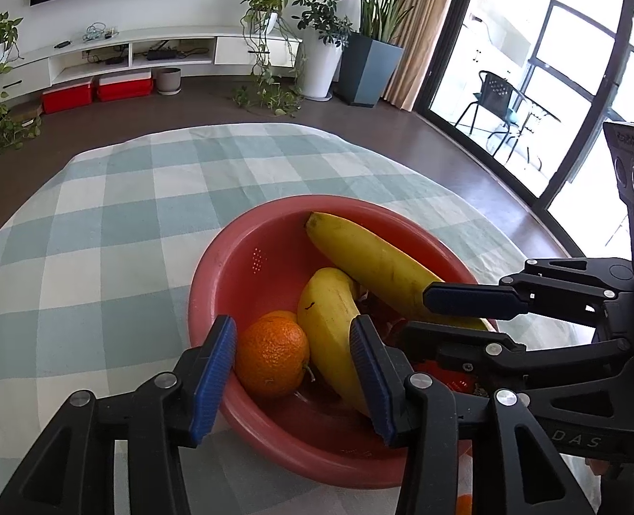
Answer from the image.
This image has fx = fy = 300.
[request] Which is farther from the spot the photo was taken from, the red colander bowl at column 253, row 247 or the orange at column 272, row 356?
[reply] That's the red colander bowl.
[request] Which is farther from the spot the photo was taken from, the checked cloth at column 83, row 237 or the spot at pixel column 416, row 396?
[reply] That's the checked cloth at column 83, row 237.
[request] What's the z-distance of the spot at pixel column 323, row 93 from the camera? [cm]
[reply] Close to 189.0 cm.
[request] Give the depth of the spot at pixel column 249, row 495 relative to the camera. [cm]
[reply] Depth: 12.5 cm.
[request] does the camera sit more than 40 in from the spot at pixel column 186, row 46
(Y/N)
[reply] Y
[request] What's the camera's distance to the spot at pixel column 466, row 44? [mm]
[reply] The spot at pixel column 466, row 44 sits about 1998 mm away.
